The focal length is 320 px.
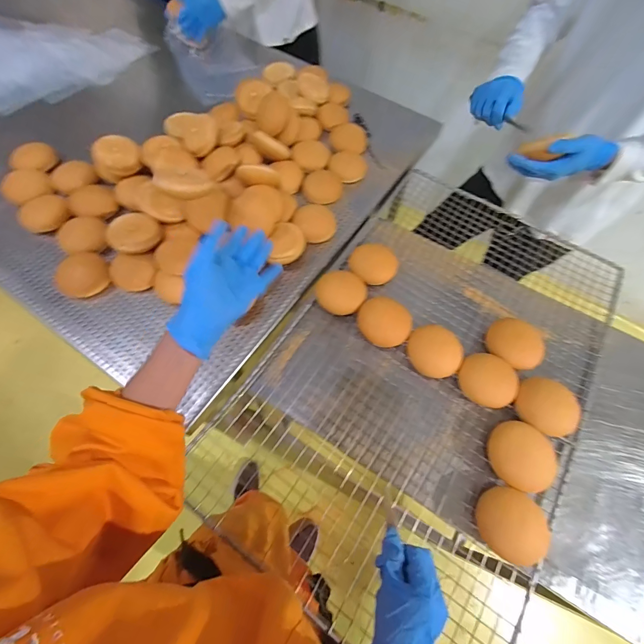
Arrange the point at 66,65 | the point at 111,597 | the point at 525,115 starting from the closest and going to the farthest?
1. the point at 111,597
2. the point at 525,115
3. the point at 66,65

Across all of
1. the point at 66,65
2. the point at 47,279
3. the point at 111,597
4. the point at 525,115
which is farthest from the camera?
the point at 66,65

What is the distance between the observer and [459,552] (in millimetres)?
475

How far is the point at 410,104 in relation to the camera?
148.6cm

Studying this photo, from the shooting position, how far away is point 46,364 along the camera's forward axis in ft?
5.136

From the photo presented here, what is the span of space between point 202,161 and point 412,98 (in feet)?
3.810

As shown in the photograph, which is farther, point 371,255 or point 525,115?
point 525,115

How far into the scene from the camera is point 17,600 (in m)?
0.193

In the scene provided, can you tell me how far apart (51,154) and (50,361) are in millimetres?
1180

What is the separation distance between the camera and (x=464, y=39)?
1314 millimetres

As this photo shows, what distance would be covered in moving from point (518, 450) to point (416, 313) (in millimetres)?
302

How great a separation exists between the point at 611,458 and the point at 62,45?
6.041 ft

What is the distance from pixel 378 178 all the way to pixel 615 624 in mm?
896

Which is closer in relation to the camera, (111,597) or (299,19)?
(111,597)

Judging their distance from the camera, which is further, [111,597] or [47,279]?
[47,279]

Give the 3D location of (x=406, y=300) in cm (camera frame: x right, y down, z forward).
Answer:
(18.1, -4.6, 69.5)

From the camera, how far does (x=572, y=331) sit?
2.184 feet

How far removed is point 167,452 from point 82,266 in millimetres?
526

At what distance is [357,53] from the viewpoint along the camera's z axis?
1.500 metres

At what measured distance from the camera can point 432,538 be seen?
48.4cm

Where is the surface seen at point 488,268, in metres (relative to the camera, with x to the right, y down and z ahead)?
(0.375, -0.120, 0.729)

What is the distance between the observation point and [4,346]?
1467 millimetres

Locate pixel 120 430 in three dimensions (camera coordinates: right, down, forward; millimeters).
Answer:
(-203, 110, 326)
